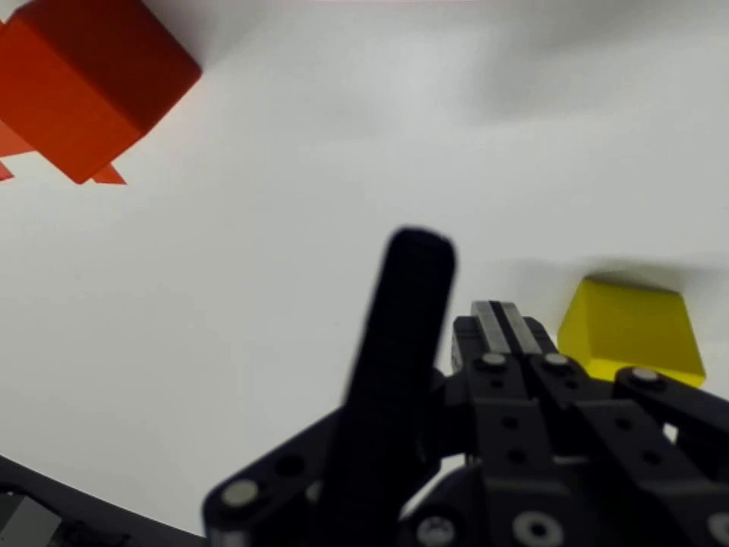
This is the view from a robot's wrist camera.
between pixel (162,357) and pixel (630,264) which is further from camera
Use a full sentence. Of pixel (162,357) and pixel (630,264), the one farther from the camera is pixel (162,357).
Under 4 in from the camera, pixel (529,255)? Nope
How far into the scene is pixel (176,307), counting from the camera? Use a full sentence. The range from the camera to pixel (176,307) is 14.1 in.
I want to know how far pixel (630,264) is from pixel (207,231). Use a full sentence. In the real scene, pixel (630,264) and pixel (207,231) are separated by 8.8 in, point to point.
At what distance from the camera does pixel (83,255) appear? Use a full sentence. From where the picture was taken, pixel (83,255) is about 13.4 in away.
